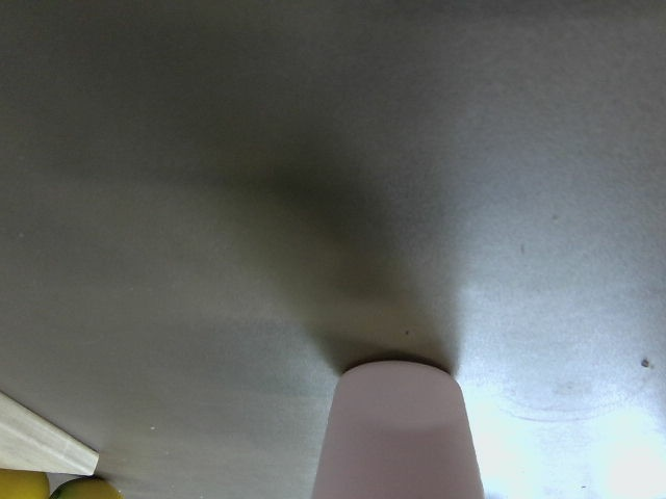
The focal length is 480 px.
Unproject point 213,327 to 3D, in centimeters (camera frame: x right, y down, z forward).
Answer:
(-4.9, 3.3, 19.8)

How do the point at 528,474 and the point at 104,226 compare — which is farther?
the point at 528,474

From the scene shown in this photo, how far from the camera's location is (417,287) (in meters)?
0.162

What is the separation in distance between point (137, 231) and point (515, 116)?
0.113 meters

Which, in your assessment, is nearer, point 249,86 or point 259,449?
point 249,86

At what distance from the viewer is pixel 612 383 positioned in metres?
0.207

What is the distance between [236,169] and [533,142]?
0.073m

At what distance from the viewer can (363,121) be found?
110 mm

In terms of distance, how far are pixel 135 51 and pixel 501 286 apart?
0.124 m

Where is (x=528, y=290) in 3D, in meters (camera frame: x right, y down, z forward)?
(0.063, 0.014, 0.158)

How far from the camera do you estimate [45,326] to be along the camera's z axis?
210mm

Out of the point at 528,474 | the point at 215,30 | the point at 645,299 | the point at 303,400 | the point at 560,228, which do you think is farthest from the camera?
the point at 528,474

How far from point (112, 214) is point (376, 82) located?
0.090 meters

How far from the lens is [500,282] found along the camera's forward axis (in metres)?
0.155

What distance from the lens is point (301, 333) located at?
0.195 meters

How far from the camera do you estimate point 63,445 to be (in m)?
0.339

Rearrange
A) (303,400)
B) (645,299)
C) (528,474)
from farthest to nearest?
(528,474)
(303,400)
(645,299)

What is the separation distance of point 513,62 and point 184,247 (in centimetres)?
10.9

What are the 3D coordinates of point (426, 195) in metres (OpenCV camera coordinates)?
(0.024, -0.014, 0.127)

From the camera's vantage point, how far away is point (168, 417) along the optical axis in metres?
0.295

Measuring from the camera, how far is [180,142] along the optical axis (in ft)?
0.394

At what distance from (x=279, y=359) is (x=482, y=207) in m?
0.124

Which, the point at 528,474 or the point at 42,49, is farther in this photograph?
the point at 528,474
